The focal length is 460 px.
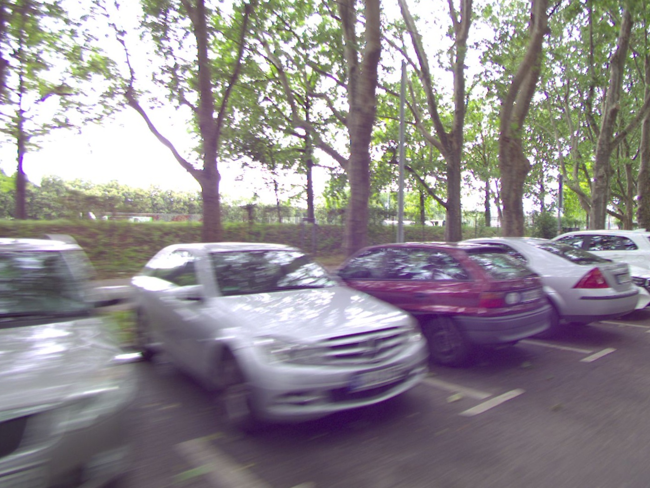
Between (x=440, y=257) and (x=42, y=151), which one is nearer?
(x=440, y=257)

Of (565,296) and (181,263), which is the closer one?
(181,263)

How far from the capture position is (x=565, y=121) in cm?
4197

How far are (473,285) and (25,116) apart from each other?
2155cm

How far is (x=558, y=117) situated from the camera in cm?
4130

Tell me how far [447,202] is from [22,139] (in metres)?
22.9

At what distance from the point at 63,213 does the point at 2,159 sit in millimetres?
13648

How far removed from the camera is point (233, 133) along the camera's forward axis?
2677cm

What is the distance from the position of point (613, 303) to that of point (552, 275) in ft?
2.65

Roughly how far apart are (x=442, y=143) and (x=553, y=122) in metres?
20.5

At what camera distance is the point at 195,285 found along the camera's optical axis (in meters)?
4.35

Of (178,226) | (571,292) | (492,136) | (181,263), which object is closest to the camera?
(181,263)

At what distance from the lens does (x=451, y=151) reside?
78.4ft

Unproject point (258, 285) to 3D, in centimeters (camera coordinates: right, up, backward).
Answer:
(-82, -49, -574)

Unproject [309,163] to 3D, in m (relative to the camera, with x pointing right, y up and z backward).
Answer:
(-1.10, 5.54, -32.87)

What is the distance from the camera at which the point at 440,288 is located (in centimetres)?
534

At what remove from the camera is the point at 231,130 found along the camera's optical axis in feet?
81.6

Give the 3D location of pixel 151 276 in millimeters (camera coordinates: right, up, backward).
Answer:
(-2176, -383, -5812)

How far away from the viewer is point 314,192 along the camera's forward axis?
1337 inches

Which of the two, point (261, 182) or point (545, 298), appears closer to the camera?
point (545, 298)

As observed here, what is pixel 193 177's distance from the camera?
606 inches

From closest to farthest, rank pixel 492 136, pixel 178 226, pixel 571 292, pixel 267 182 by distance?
1. pixel 571 292
2. pixel 492 136
3. pixel 178 226
4. pixel 267 182

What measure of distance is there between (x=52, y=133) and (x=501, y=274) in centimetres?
2213
